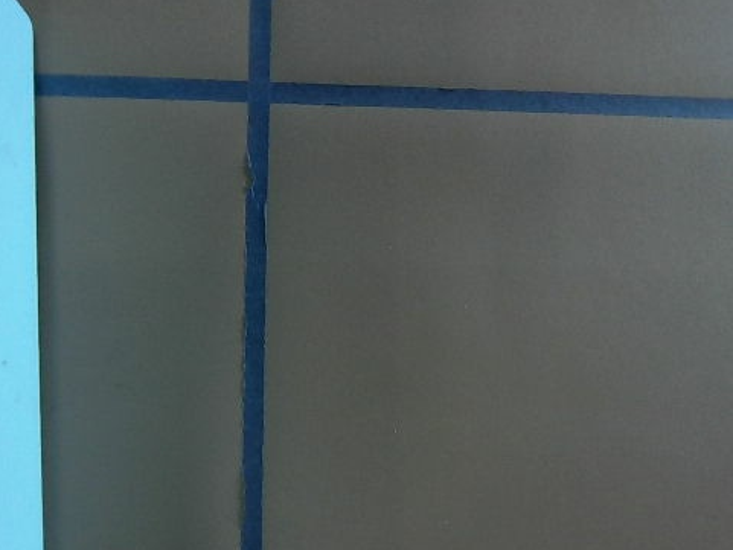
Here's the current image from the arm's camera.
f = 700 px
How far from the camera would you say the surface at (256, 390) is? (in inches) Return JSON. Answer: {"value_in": 13.1}
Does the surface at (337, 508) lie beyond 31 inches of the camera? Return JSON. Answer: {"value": false}
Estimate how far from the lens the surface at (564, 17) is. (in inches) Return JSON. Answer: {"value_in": 13.3}
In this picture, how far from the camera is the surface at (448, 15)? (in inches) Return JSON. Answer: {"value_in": 13.3}
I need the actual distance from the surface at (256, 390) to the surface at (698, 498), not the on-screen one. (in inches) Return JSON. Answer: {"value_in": 8.8}
